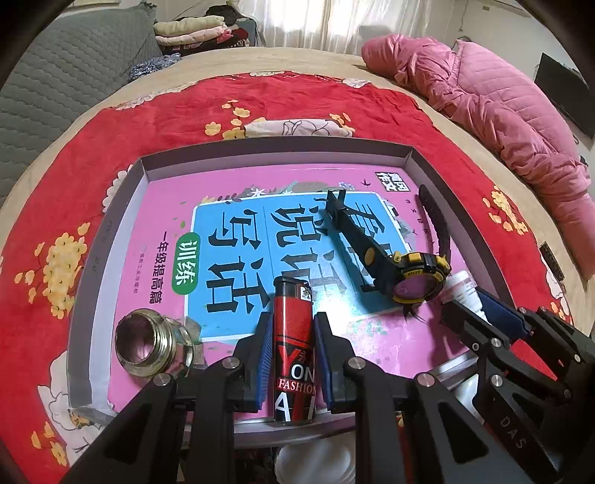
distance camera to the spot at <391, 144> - 8.4 in.
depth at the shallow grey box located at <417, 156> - 8.3 in.
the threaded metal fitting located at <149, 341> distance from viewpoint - 3.4 in.
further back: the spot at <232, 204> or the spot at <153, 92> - The spot at <153, 92>.
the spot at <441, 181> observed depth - 7.3 in.
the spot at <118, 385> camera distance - 3.7 in.
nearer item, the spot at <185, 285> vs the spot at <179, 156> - The spot at <185, 285>.
